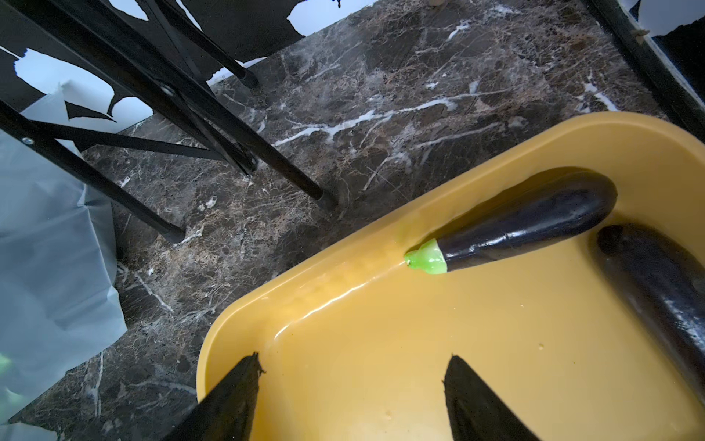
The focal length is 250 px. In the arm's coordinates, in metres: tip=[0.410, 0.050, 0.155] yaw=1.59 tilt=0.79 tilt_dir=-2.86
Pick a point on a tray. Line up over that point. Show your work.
Tray: pixel (381, 362)
Going straight down, the gripper lands at: (389, 333)
Error right in the image ≈ -0.008 m
Error up in the image ≈ -0.023 m
Image right, in the arm's axes = (cos(yaw), sin(yaw)) = (cos(1.59), sin(1.59)) = (-0.019, 1.000)
Image up, in the arm's axes = (-sin(yaw), cos(yaw)) = (-1.000, -0.019)
Move = error right · image right + error up · image up = -0.008 · (-0.019, 1.000) + (-0.023) · (-1.000, -0.019) = (0.023, -0.008) m
Target = tip + move = (0.410, 0.050) + (0.023, -0.008) = (0.433, 0.042) m
Length of the move = √(0.023² + (-0.008)²) = 0.024 m
Lined up before moving (within 0.02 m)? 0.024 ≥ 0.02, so no
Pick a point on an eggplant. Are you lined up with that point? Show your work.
Eggplant: pixel (533, 225)
Going straight down, the gripper lands at: (389, 333)
Error right in the image ≈ 0.114 m
Error up in the image ≈ 0.076 m
Image right, in the arm's axes = (cos(yaw), sin(yaw)) = (cos(1.59), sin(1.59)) = (-0.019, 1.000)
Image up, in the arm's axes = (-sin(yaw), cos(yaw)) = (-1.000, -0.019)
Move = error right · image right + error up · image up = 0.114 · (-0.019, 1.000) + 0.076 · (-1.000, -0.019) = (-0.078, 0.113) m
Target = tip + move = (0.410, 0.050) + (-0.078, 0.113) = (0.332, 0.163) m
Length of the move = √((-0.078)² + 0.113²) = 0.137 m
Lined up (within 0.02 m)? 0.137 ≥ 0.02, so no
